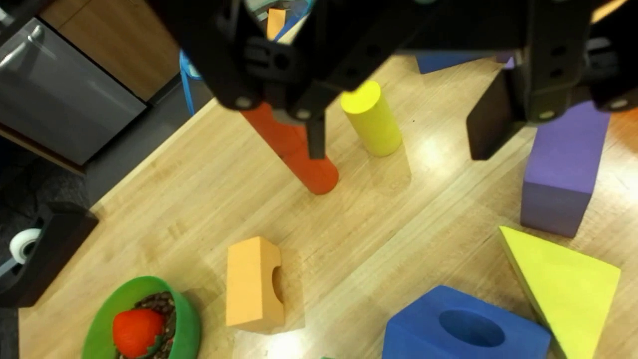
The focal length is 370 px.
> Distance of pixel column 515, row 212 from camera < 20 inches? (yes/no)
yes
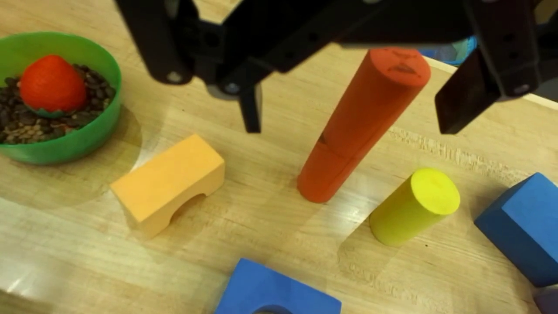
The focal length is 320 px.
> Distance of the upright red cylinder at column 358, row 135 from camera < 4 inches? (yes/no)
no
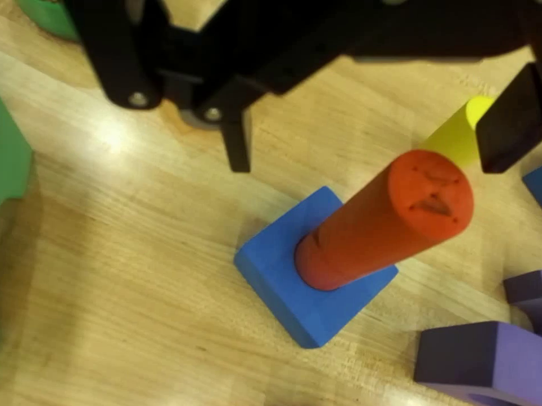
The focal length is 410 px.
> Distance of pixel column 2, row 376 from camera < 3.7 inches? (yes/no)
no
